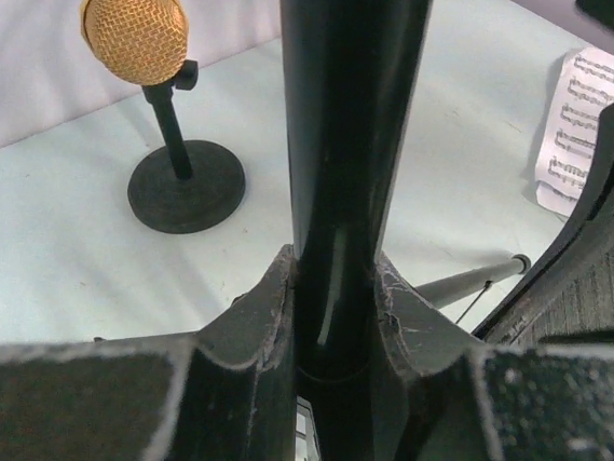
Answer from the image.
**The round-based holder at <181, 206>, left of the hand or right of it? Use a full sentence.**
In the photo, the round-based holder at <181, 206> is found to the left of the gripper.

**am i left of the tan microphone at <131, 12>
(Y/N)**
N

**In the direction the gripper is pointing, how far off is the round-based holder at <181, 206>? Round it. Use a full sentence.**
Along the gripper's pointing direction, the round-based holder at <181, 206> lies ahead of the fingertips by 19 centimetres.

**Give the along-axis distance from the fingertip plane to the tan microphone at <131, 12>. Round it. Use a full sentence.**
The gripper's remaining advance to be level with the tan microphone at <131, 12> is 12 centimetres.

